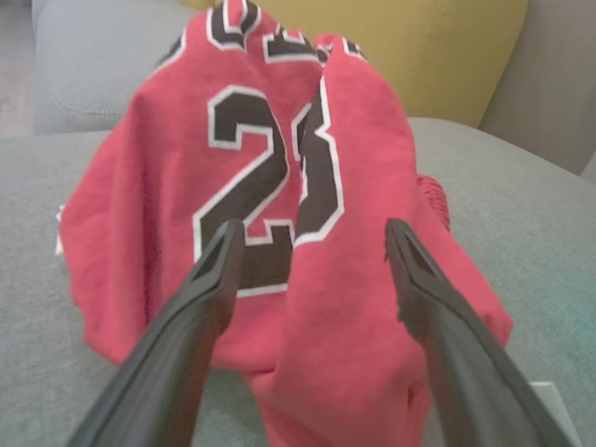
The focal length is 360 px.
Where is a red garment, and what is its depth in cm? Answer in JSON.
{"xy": [246, 111], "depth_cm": 14.0}
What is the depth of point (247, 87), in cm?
14.0
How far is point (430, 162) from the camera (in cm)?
38.1
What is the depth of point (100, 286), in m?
0.13
